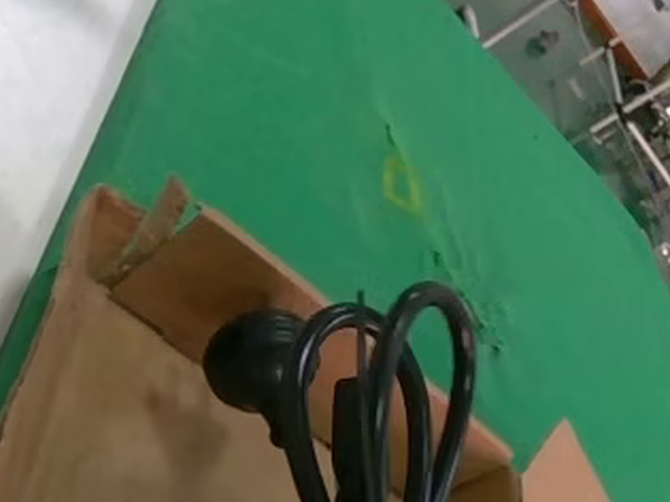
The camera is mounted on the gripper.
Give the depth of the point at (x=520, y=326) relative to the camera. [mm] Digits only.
538
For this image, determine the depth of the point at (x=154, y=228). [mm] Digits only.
271
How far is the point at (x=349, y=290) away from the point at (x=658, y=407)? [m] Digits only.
0.373
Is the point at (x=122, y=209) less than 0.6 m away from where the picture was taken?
Yep
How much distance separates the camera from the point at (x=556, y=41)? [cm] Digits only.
455.5
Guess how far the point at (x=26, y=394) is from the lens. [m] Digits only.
0.207
